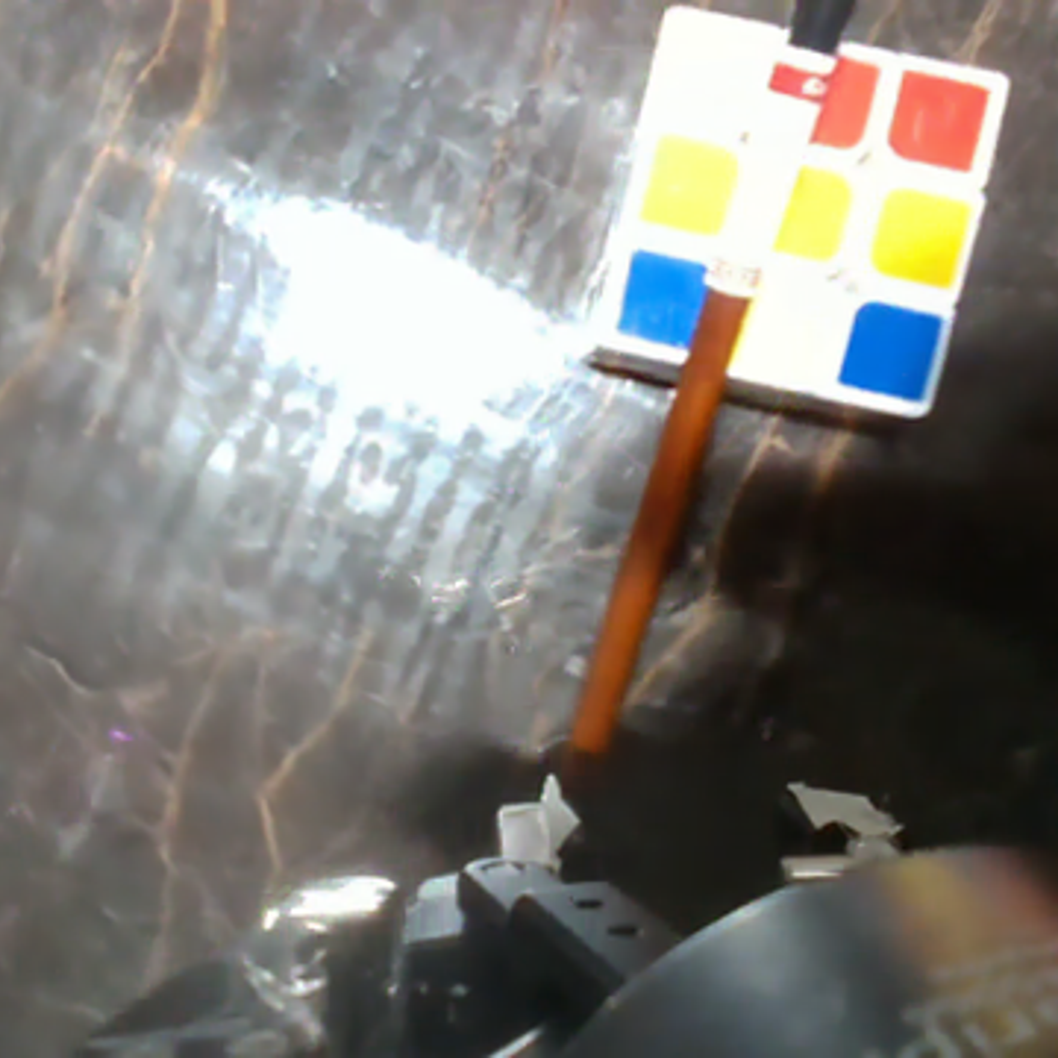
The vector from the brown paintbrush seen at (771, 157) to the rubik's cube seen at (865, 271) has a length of 2.8 centimetres.
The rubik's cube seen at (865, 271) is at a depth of 21.4 centimetres.
